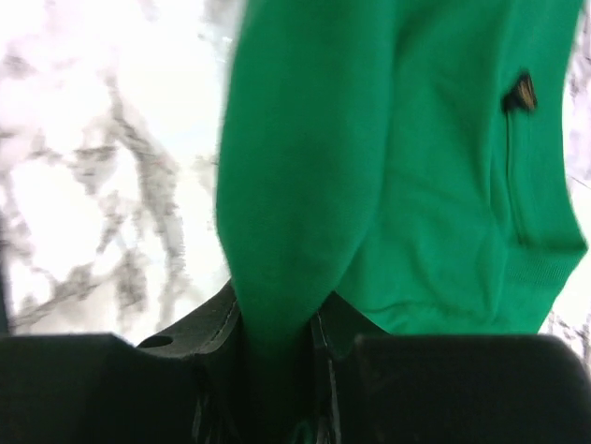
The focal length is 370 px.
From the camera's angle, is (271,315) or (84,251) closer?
(271,315)

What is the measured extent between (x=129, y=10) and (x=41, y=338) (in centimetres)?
17.0

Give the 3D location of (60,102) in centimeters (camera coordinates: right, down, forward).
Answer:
(-10.8, -5.5, 16.7)

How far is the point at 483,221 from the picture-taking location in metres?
0.173

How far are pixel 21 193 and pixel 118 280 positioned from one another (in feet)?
0.201

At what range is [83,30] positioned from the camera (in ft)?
0.530

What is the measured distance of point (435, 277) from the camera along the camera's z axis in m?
0.177

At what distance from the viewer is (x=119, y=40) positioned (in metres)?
0.163

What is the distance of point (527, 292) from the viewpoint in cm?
18.1

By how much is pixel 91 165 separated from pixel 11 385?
16.4cm

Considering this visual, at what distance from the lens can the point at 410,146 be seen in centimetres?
16.7

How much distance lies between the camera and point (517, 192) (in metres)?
0.173

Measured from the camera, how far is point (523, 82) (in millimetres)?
163

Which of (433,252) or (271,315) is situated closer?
(271,315)

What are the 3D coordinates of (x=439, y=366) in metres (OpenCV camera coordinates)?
(0.013, 0.013, 0.032)

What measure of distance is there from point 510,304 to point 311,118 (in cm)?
14.3

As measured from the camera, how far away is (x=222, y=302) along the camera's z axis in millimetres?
102

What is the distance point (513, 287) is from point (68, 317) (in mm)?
226

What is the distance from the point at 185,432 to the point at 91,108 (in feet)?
0.513

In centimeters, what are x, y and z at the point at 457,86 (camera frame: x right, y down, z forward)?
(7.3, -6.0, 16.3)
